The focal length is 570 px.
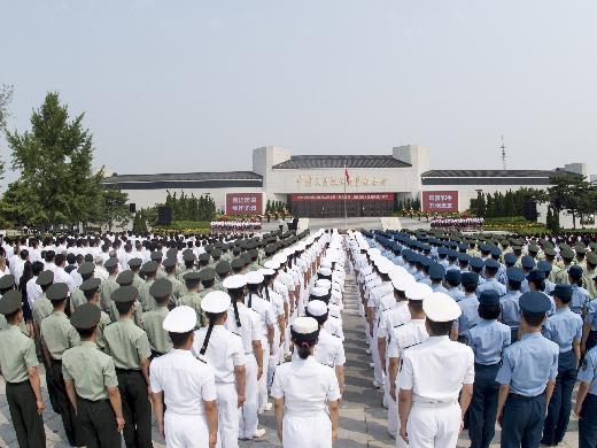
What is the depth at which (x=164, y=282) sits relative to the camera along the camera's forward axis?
556cm

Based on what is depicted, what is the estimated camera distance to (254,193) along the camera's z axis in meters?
58.2

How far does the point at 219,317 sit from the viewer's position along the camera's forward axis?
4.61 metres

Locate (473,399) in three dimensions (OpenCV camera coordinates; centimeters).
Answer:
(159, 158, 518)

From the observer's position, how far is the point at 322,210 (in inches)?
2319

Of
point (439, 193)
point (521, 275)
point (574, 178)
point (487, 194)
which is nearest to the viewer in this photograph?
point (521, 275)

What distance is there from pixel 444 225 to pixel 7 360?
3851 centimetres

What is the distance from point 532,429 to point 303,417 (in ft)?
5.80

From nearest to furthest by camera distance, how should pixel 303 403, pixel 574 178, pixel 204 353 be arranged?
pixel 303 403
pixel 204 353
pixel 574 178

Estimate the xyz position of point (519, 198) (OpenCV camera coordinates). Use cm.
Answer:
(1721, -200, 4361)

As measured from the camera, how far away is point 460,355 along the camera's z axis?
378cm

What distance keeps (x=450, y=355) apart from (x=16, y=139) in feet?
110

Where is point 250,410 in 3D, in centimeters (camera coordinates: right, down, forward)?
(-45, 179, 566)

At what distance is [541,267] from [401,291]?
6.24 feet

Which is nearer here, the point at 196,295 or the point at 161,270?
the point at 196,295

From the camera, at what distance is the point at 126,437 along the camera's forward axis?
17.5 ft

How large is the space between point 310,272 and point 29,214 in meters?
23.7

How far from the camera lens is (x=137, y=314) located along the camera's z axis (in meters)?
6.58

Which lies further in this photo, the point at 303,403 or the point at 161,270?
the point at 161,270

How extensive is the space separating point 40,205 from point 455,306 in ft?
105

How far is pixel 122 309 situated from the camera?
16.6 ft

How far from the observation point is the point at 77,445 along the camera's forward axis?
19.1 ft
